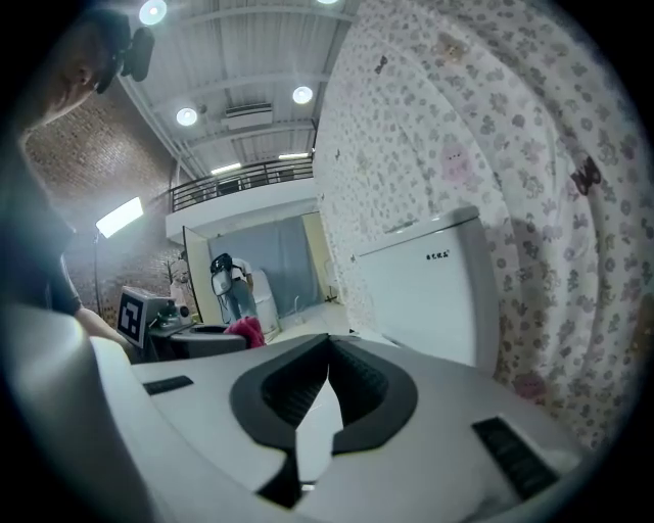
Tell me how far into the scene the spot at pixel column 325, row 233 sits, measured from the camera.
roughly 166.0 cm
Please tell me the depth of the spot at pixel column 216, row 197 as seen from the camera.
roughly 310.6 cm
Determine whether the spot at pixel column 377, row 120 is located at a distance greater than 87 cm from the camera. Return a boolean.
false
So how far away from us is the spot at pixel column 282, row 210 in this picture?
roughly 339.0 cm
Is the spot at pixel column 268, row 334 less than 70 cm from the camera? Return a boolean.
false
